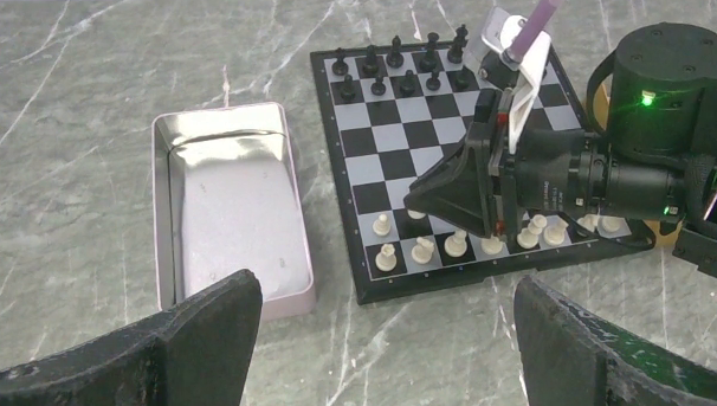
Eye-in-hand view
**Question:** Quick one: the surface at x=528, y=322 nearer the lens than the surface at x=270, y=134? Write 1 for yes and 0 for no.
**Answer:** 1

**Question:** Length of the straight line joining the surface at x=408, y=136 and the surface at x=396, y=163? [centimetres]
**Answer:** approximately 3.6 centimeters

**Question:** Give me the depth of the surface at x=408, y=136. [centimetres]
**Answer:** approximately 51.3 centimeters

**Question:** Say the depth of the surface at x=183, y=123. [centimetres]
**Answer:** approximately 48.6 centimeters

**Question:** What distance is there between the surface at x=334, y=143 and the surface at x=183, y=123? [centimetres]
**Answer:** approximately 13.8 centimeters

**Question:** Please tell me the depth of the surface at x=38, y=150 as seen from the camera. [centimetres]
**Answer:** approximately 50.9 centimeters

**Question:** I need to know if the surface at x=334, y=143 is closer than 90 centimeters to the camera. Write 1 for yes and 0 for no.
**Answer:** 1

